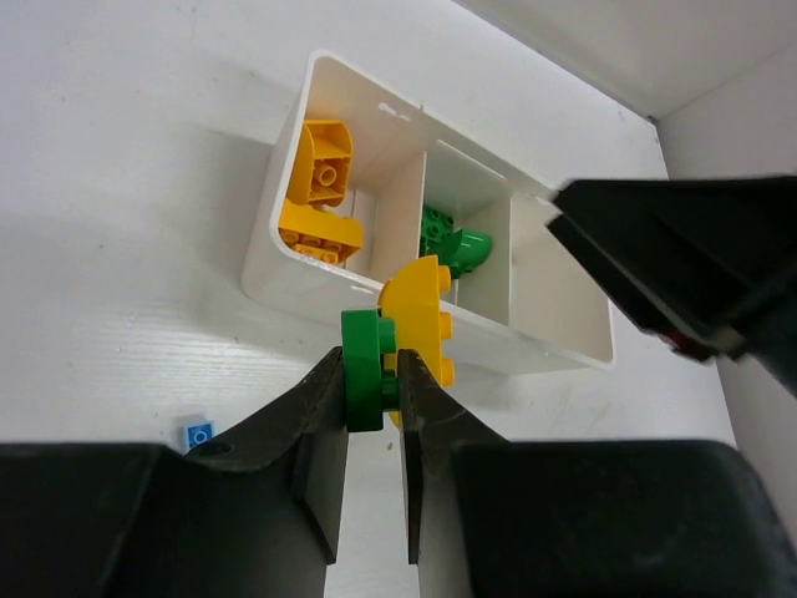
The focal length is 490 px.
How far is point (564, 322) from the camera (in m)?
0.416
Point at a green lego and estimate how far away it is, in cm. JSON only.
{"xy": [369, 335], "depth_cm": 13.0}
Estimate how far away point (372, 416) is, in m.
0.129
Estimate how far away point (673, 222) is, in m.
0.187
